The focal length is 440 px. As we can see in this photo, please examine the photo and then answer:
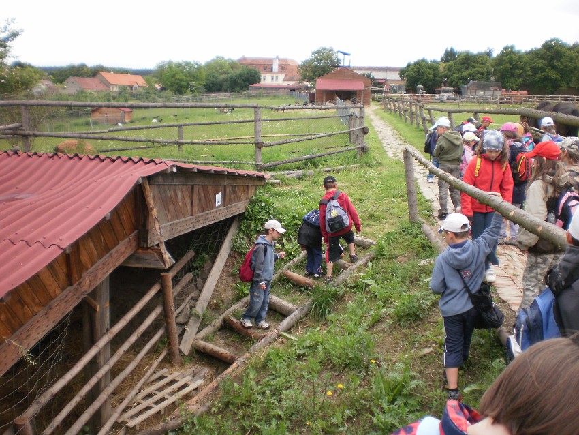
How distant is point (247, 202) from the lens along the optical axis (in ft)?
25.1

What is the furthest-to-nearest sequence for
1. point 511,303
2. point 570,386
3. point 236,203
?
point 236,203 → point 511,303 → point 570,386

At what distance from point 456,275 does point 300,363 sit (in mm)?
2095

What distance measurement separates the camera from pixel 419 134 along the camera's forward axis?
59.2ft

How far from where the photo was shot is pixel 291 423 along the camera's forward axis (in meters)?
3.97

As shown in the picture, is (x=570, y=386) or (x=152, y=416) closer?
(x=570, y=386)

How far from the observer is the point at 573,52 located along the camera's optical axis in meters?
46.5

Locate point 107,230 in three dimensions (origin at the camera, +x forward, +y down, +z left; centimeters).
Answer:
(449, 14, 185)

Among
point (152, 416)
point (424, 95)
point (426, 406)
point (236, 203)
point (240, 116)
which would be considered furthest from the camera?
point (424, 95)

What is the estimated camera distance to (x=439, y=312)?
180 inches

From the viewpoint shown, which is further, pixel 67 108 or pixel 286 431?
pixel 67 108

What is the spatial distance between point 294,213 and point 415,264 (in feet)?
9.18

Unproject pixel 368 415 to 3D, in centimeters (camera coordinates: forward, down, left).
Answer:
(360, 162, -65)

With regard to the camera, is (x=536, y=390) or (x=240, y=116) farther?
(x=240, y=116)

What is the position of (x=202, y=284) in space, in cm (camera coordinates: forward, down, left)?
(705, 107, 139)

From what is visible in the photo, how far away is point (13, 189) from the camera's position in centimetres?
482

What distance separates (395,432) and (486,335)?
2791mm

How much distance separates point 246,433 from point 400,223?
4117 millimetres

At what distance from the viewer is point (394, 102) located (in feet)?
96.0

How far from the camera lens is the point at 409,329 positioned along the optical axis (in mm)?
4508

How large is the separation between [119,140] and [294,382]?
6.04 m

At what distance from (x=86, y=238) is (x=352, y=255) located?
3.71 meters

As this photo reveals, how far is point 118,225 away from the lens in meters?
4.68
